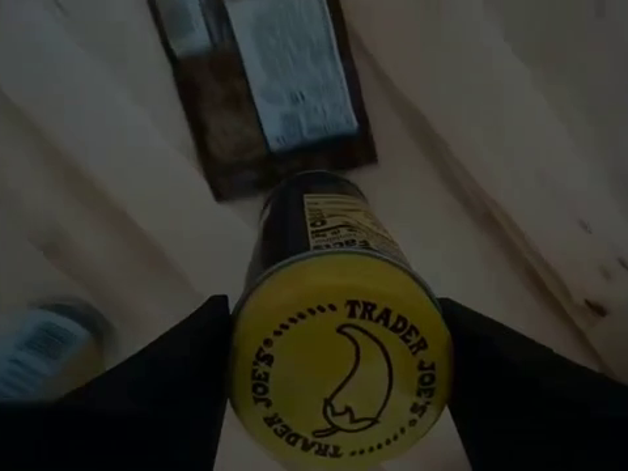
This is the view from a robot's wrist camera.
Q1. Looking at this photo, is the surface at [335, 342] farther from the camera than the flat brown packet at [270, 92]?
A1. no

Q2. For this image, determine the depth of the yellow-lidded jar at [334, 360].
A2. 0.085 m

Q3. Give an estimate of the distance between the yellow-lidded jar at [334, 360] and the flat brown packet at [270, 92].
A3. 0.126 m

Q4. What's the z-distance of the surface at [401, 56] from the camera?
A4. 0.181 m

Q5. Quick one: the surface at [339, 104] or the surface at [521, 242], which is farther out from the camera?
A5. the surface at [521, 242]

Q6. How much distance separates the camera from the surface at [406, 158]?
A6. 0.195 m

